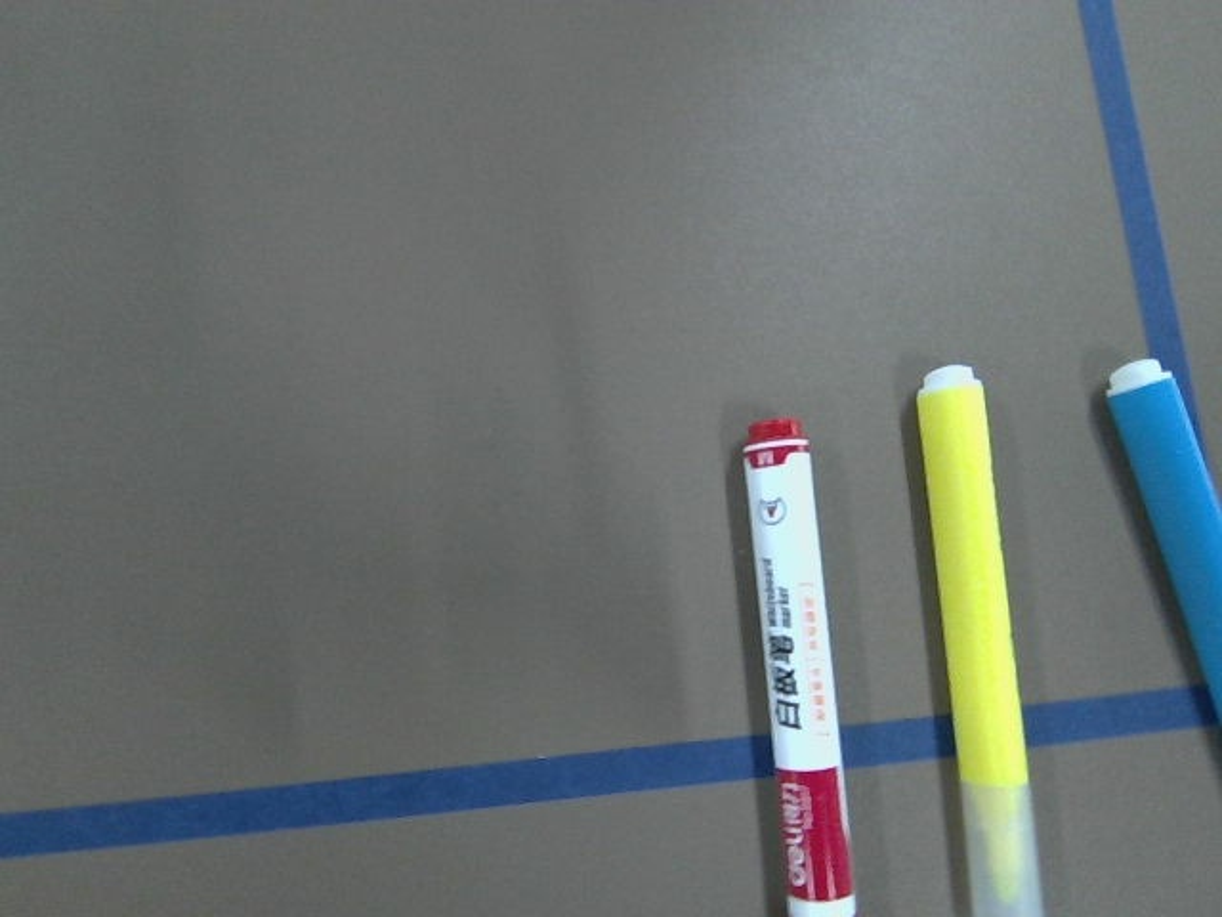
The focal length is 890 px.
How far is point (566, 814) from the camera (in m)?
0.21
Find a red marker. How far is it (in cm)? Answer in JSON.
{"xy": [808, 759], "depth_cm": 19.9}
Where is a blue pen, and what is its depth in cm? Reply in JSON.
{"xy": [1142, 396], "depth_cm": 21.4}
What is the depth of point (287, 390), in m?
0.21
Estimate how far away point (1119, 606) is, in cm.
22.0
